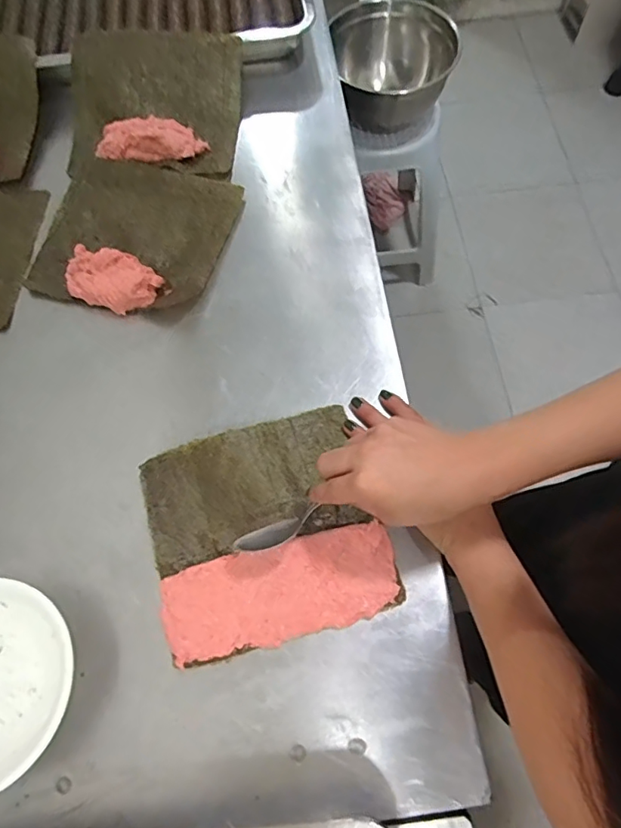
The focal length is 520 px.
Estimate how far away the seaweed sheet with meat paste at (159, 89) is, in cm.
61.9
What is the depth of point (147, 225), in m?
0.548
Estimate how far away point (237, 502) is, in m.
0.446
